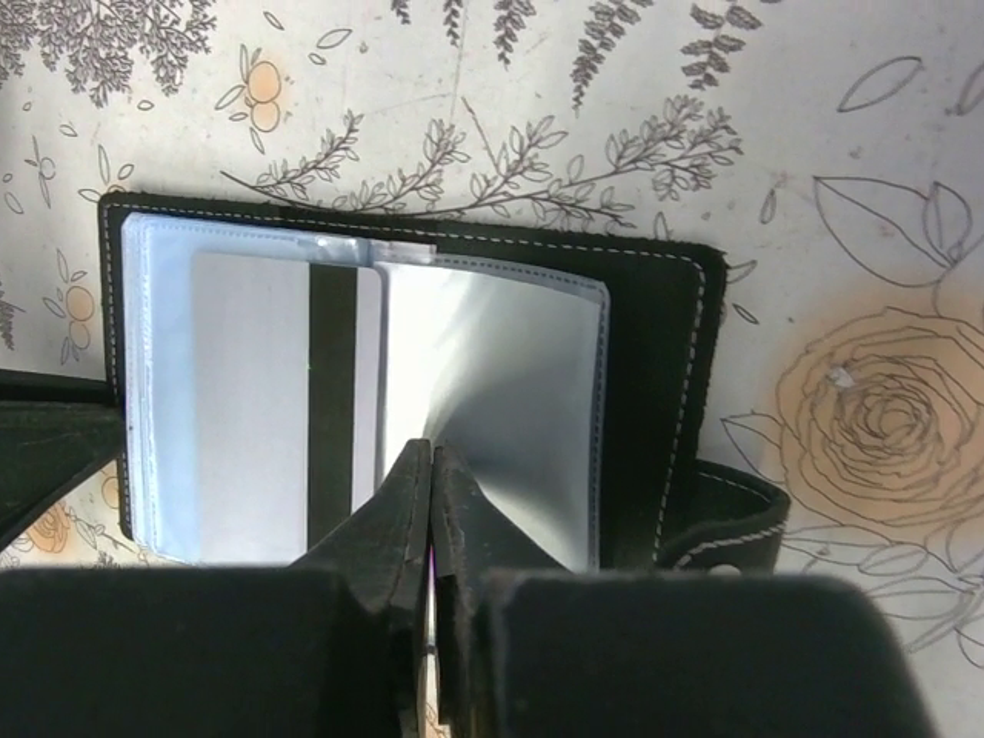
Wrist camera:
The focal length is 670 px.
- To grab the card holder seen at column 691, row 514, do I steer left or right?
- Right.
